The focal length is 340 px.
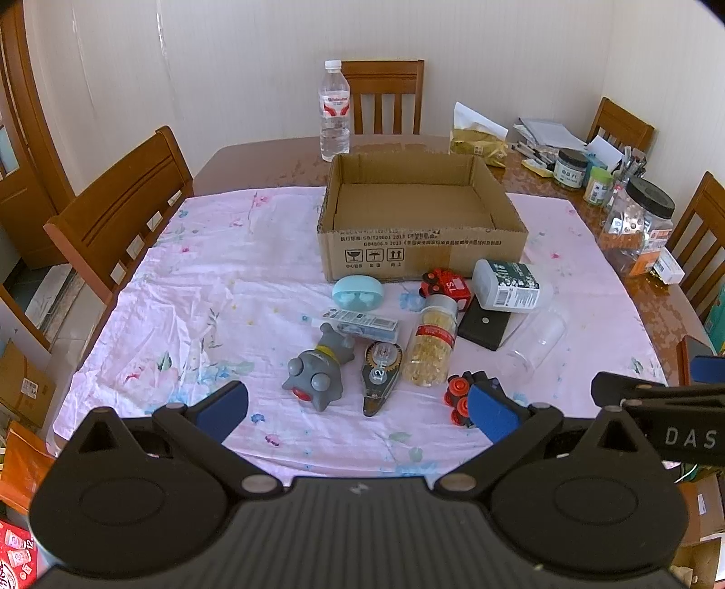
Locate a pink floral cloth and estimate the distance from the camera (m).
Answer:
(204, 290), 0.418 m

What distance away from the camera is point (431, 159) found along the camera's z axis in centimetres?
54.2

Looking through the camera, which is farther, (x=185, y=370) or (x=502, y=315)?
(x=502, y=315)

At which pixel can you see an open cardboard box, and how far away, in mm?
[421, 253], 390 mm

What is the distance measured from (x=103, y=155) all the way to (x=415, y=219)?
72.31 inches

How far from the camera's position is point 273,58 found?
3.624ft

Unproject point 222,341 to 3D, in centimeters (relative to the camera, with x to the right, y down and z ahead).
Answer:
(-15.7, 4.3, 36.4)

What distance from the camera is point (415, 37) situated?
1.048 m

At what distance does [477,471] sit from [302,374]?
25.1 centimetres

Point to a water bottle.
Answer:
(335,113)

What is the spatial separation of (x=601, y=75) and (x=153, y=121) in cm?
220.8

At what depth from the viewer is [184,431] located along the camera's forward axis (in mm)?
76

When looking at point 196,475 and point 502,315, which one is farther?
point 502,315

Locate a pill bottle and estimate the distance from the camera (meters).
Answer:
[430, 340], 0.311 meters

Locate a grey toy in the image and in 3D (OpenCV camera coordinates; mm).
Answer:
(317, 371), at (-37, 60, 298)

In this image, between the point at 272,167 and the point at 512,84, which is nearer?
the point at 272,167

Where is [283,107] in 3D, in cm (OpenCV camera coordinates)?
(-33.3, -86.7, 127.9)

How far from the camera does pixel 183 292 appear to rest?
41.7 cm

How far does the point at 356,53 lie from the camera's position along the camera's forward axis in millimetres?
1108

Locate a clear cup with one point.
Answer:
(537, 340)

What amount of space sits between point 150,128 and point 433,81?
135.7cm

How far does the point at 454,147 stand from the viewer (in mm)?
662

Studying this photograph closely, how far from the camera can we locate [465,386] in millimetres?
292
